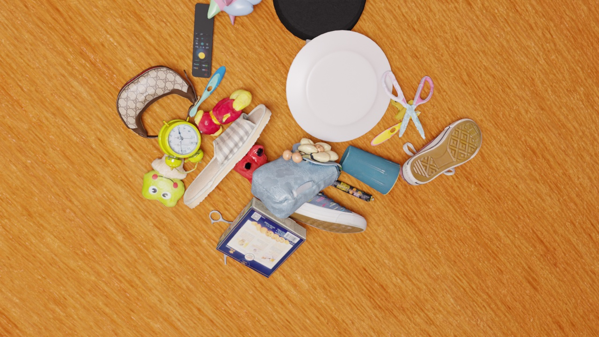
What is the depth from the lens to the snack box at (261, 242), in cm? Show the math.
Edges: (267, 209), (225, 263)
Actual size across the view ≈ 15.1 cm
Size in pixels = √((267 - 225)² + (263 - 209)²) = 68 px
Focal length ≈ 430 px
Depth = focal length × actual size / size in pixels = 430 × 15.1 / 68 = 95.5 cm
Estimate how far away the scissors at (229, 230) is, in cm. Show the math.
Edges: (252, 199), (224, 263)
Actual size across the view ≈ 15.9 cm
Size in pixels = √((252 - 224)² + (263 - 199)²) = 70 px
Depth = focal length × actual size / size in pixels = 430 × 15.9 / 70 = 97.7 cm
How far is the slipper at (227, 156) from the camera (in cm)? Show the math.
Edges: (268, 108), (183, 200)
Actual size across the view ≈ 26.4 cm
Size in pixels = √((268 - 183)² + (200 - 108)²) = 125 px
Depth = focal length × actual size / size in pixels = 430 × 26.4 / 125 = 90.8 cm
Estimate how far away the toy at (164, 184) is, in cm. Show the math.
Edges: (165, 154), (144, 197)
Actual size across the view ≈ 10.4 cm
Size in pixels = √((165 - 144)² + (197 - 154)²) = 48 px
Depth = focal length × actual size / size in pixels = 430 × 10.4 / 48 = 93.2 cm
